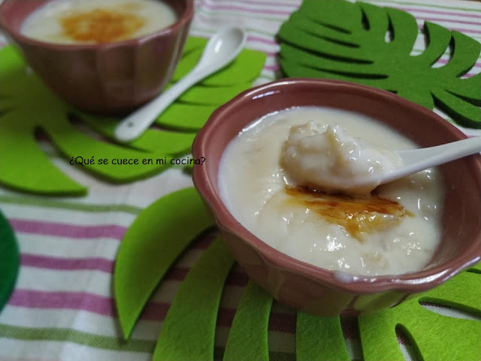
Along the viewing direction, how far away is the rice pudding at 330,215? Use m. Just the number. 0.248
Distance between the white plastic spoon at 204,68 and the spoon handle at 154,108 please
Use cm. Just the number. 5.2
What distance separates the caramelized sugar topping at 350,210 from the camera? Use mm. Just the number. 250
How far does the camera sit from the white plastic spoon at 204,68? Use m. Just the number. 0.391
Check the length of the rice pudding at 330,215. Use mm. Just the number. 96
